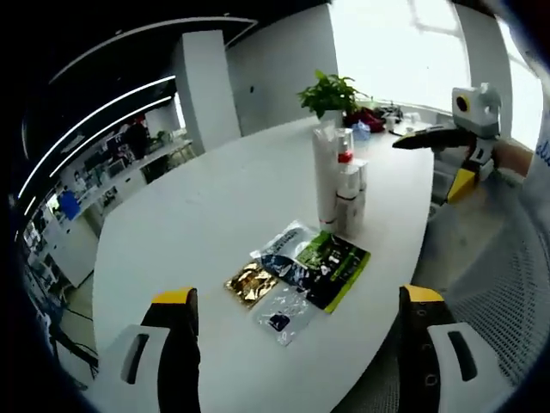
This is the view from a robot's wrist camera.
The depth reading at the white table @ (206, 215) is 16.6 inches.
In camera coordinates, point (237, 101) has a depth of 115.5 inches.
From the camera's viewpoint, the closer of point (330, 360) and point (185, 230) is point (330, 360).
